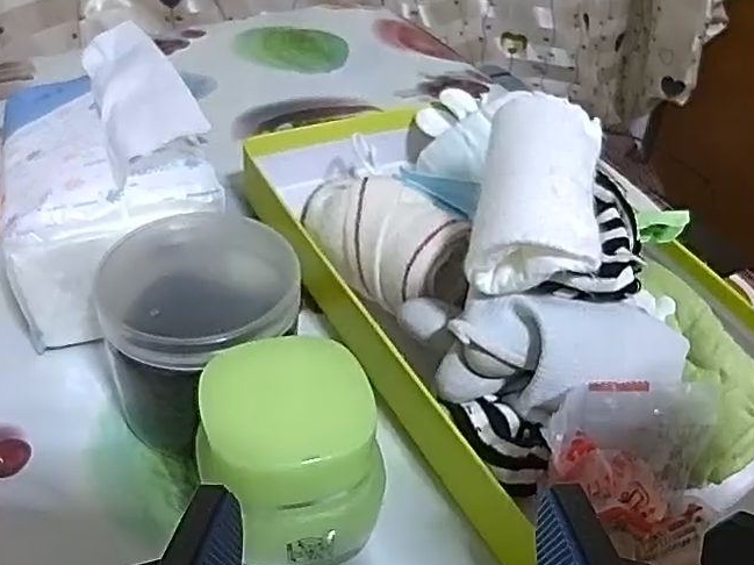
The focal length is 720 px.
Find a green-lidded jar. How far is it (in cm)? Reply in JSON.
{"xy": [289, 457], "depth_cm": 17.7}
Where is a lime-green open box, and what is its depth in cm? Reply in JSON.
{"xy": [377, 341], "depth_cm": 25.4}
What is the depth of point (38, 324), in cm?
26.0
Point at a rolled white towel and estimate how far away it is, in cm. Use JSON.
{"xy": [531, 201], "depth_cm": 22.6}
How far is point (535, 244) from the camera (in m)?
0.215
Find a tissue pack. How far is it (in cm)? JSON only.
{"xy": [98, 178], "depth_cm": 24.9}
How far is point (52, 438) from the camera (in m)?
0.242
